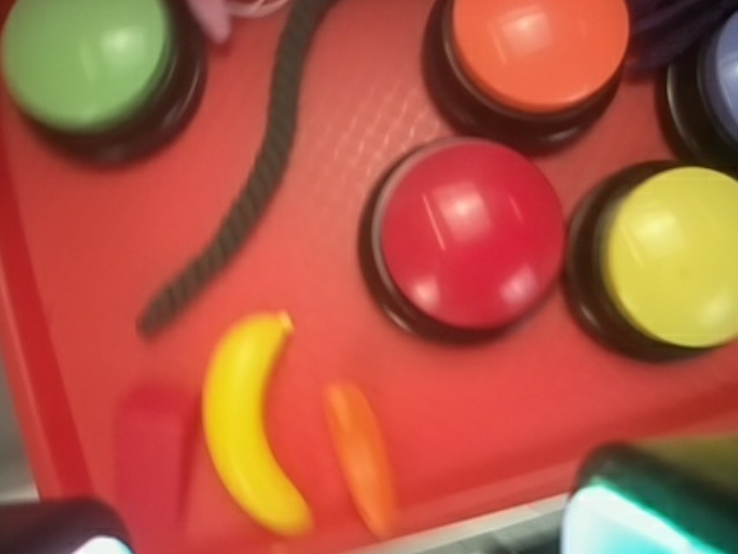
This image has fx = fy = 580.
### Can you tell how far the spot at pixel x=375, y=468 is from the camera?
23.6 cm

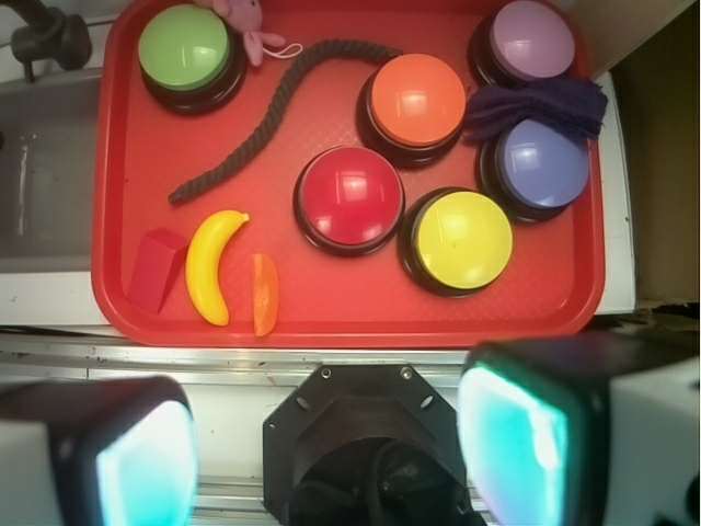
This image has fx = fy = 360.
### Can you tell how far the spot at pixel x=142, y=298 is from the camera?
29.0 cm

